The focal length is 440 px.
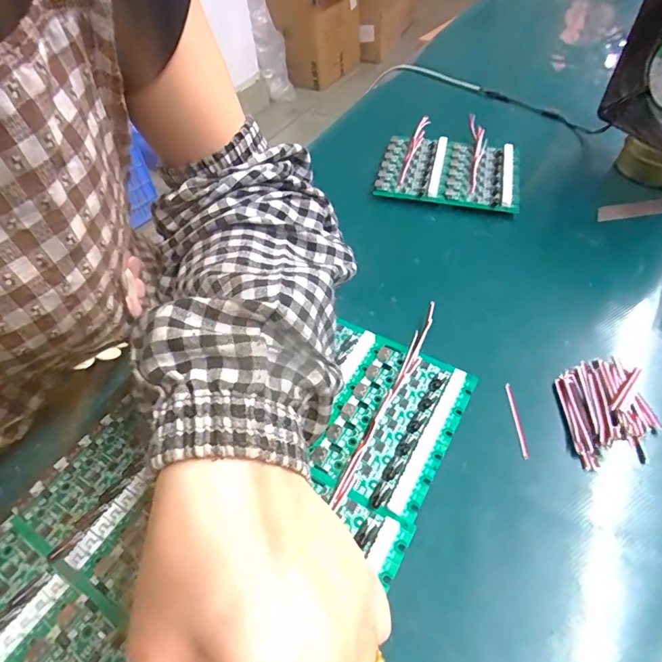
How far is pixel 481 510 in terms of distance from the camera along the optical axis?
227 mm

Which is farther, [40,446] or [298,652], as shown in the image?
[40,446]

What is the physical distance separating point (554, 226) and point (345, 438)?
0.29 m

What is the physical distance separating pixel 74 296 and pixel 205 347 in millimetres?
68

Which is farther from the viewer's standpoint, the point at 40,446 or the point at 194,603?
the point at 40,446

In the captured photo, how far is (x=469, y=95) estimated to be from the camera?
52.0cm

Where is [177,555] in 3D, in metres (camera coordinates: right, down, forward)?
(-0.049, 0.072, 0.141)

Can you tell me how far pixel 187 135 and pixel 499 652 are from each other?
30.0 cm

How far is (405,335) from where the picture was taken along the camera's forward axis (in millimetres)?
298

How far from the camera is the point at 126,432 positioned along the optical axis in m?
0.26

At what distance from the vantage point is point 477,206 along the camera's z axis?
0.38 meters

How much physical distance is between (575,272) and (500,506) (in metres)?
0.21

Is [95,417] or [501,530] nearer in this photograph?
[501,530]

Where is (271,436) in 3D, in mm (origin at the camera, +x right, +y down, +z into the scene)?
(-23, 41, 169)

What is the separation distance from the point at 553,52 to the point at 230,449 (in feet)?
4.51

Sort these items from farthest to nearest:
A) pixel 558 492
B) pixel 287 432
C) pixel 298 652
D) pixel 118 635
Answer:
pixel 558 492 > pixel 118 635 > pixel 287 432 > pixel 298 652

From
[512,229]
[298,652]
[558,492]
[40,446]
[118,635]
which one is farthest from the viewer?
[512,229]

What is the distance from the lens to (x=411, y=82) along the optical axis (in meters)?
0.57

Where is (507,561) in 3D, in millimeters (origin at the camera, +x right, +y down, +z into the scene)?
(85, 111, 212)

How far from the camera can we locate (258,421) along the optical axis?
16.8 cm

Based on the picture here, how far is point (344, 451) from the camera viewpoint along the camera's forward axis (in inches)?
9.81

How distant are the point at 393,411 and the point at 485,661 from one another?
12.3 centimetres

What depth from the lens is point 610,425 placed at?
9.50 inches
